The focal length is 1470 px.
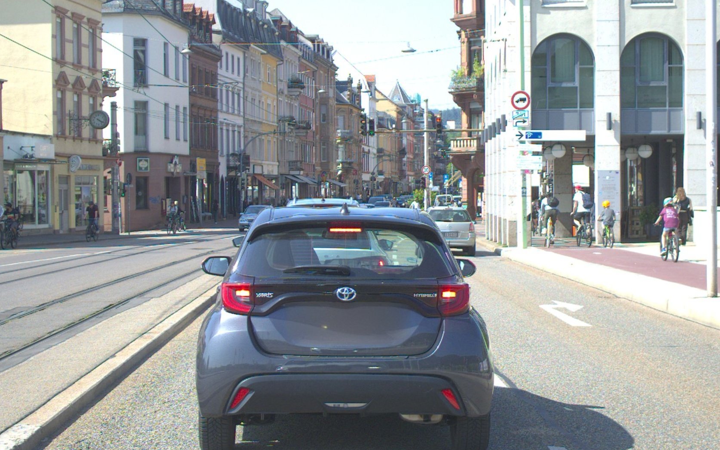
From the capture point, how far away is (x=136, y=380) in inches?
490

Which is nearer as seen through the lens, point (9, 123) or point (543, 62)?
point (543, 62)

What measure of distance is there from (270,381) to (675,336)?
10044 mm

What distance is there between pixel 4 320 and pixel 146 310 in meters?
1.97

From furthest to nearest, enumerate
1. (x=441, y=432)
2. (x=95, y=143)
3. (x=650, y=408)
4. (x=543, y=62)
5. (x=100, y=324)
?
(x=95, y=143), (x=543, y=62), (x=100, y=324), (x=650, y=408), (x=441, y=432)

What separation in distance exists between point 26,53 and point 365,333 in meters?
63.2

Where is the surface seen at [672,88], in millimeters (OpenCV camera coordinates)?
(10048, -4353, 47375)

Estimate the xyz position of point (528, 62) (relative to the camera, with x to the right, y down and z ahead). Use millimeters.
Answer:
(5406, -5200, 47286)

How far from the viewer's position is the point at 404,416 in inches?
327

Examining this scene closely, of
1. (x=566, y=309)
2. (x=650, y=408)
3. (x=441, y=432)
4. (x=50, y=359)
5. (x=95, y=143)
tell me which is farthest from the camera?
(x=95, y=143)

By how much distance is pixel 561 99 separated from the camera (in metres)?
47.6

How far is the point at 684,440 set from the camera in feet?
31.5

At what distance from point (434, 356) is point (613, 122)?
131ft

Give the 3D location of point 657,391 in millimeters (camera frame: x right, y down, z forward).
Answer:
(2451, 1362, 12141)

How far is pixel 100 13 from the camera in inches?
2928

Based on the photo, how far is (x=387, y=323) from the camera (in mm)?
8424

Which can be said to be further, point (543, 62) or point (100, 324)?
point (543, 62)

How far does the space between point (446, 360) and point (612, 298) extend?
1628cm

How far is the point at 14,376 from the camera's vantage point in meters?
12.3

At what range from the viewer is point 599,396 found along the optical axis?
1191 cm

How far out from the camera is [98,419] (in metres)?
10.1

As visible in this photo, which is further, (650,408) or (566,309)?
(566,309)

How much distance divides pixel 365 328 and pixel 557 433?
6.63 ft
